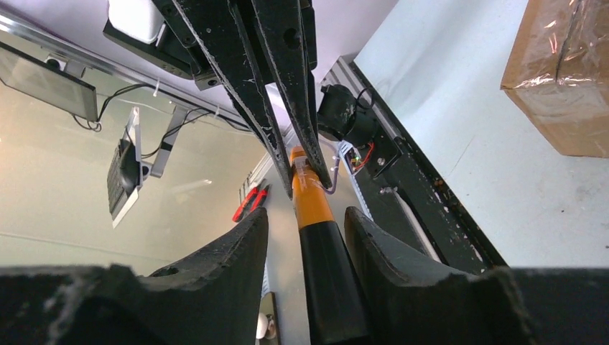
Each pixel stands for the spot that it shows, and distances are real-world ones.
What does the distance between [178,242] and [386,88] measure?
4.129ft

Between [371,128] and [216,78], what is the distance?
0.44m

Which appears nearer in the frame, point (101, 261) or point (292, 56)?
point (292, 56)

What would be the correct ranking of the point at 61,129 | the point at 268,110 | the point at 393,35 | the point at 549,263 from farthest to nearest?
the point at 61,129 > the point at 393,35 > the point at 549,263 > the point at 268,110

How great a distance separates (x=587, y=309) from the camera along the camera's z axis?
0.03 m

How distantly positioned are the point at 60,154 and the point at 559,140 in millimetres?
1295

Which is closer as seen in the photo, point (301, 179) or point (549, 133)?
point (301, 179)

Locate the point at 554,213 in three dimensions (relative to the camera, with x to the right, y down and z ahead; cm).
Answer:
(26.9, 4.4, 33.3)

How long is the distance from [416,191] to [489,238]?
0.13 meters

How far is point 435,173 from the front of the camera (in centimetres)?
47.6

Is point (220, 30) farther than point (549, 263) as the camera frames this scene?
No

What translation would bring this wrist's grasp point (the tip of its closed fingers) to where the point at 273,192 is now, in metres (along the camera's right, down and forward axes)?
(-0.098, 0.040, 0.755)

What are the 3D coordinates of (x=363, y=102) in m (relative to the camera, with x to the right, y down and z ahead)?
(0.120, -0.151, 0.664)

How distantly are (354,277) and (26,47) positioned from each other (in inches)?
34.74

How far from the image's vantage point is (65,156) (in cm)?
103.2

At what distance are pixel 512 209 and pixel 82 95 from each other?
0.79 meters

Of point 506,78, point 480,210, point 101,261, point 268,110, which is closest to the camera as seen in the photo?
point 268,110

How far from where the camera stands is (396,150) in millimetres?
545

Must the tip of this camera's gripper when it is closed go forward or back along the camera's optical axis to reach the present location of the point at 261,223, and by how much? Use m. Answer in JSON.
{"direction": "back", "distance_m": 0.022}

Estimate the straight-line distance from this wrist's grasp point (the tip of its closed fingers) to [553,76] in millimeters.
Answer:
207

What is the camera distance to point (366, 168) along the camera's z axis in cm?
59.7

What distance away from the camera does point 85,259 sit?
1.42m

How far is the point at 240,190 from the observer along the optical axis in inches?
45.26

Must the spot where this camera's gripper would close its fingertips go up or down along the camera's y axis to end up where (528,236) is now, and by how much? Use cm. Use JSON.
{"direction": "down", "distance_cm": 5.3}

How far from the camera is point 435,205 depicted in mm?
454

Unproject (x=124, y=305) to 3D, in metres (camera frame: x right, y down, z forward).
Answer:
(-0.024, 0.018, 0.041)

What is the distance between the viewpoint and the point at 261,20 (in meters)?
0.13
